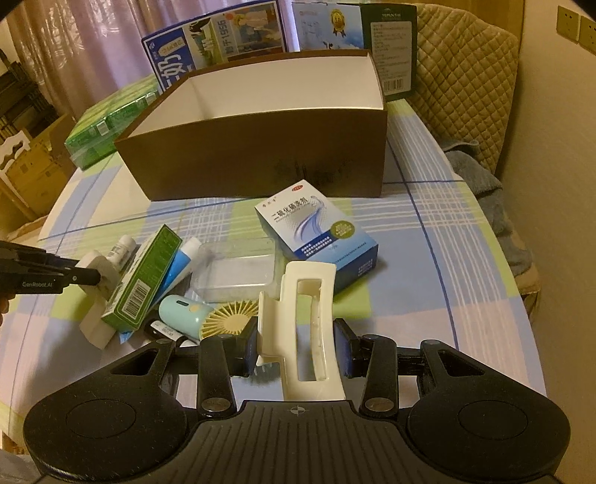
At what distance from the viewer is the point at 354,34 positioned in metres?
0.35

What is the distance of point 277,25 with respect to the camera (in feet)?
1.26

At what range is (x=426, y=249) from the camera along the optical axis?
27.1cm

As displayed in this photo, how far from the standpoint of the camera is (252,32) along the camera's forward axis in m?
0.39

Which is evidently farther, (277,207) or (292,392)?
(277,207)

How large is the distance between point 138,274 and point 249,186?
0.570 feet

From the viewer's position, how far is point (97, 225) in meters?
0.39

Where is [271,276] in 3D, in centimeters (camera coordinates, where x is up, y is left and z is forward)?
(-1.8, 2.5, 28.2)

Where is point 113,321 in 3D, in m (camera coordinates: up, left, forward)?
(-0.062, 0.179, 0.225)

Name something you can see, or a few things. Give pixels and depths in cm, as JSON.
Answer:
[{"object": "open brown cardboard box", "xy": [260, 164], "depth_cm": 30.7}]

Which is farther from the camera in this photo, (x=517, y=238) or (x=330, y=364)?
(x=517, y=238)

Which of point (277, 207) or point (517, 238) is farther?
point (517, 238)

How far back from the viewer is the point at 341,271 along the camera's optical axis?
9.16 inches

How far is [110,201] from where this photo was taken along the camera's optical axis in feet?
1.39

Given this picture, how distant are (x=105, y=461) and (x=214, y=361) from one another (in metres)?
0.05

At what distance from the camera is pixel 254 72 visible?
0.42 meters

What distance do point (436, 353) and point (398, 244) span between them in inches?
8.56

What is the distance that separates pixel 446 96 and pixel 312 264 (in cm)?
70.7
